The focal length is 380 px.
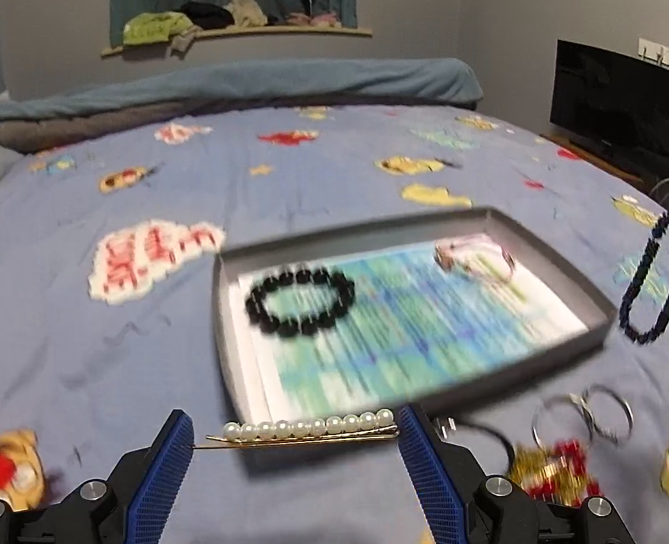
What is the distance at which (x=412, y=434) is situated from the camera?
99mm

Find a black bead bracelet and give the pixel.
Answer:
(301, 302)

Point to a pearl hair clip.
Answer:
(306, 428)

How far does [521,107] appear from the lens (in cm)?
178.2

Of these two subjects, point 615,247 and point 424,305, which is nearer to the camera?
point 424,305

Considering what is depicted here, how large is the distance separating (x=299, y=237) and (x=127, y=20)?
2215 mm

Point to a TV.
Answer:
[619,106]

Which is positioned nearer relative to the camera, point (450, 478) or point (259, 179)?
point (450, 478)

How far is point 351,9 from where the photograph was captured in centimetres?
194.5

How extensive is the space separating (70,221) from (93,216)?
0.039 meters

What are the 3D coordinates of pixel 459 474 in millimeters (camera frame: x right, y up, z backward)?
(31, -46, -75)

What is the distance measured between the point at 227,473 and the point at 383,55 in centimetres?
254.0

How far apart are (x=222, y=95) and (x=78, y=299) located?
910 millimetres

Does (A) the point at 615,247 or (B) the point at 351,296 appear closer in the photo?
(B) the point at 351,296

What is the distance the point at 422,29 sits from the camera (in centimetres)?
210.3

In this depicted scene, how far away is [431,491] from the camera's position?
0.262ft

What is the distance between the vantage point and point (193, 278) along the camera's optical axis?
32.6cm

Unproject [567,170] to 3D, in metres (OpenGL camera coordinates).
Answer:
(0.508, 0.235, -0.683)

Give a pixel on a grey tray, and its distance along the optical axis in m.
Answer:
(559,264), 0.304 m

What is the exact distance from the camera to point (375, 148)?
2.261ft

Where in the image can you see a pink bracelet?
(477, 255)

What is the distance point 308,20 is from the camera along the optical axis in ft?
7.128
